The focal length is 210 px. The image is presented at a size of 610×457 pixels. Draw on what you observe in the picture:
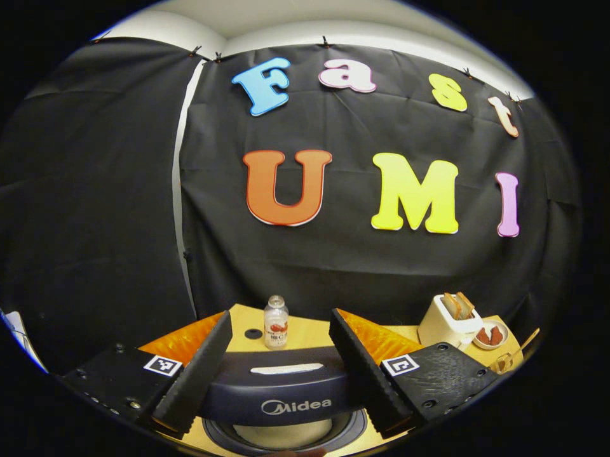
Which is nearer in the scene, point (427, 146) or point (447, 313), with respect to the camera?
point (447, 313)

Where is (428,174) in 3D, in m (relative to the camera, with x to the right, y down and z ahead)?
(0.424, -0.204, 0.578)

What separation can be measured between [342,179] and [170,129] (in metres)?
0.715

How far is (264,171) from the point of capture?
66.7 centimetres

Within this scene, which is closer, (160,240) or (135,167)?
(135,167)

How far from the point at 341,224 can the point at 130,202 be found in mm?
753

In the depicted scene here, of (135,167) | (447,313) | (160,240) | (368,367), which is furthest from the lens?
(160,240)

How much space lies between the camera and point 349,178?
0.629 m

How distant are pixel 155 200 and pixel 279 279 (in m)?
0.586

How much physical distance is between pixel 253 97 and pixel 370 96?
0.445 meters

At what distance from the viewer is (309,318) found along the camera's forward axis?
2.313 feet

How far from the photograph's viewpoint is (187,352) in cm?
7.4

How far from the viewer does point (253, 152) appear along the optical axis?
0.663 metres

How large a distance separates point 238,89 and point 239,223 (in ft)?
2.144

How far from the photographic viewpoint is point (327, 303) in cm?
68.8

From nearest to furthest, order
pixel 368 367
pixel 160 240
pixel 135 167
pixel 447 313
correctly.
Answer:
1. pixel 368 367
2. pixel 447 313
3. pixel 135 167
4. pixel 160 240

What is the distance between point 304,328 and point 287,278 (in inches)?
8.31

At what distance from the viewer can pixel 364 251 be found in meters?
0.649

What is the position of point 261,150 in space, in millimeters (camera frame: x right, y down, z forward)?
(-149, -316, 658)

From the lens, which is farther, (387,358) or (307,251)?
(307,251)

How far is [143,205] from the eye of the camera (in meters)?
0.573

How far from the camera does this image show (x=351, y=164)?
0.622 m

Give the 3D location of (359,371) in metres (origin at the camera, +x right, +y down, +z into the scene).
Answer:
(0.030, 0.083, 0.077)
